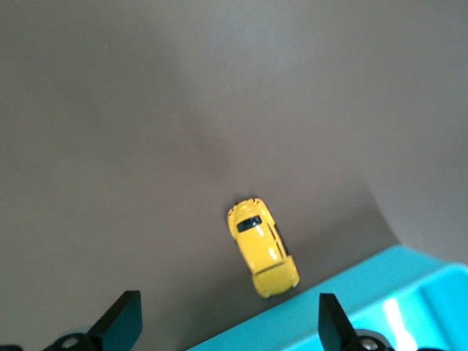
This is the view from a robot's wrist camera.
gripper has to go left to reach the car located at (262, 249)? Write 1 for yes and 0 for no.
0
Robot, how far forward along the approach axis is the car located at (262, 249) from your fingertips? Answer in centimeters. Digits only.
14.4
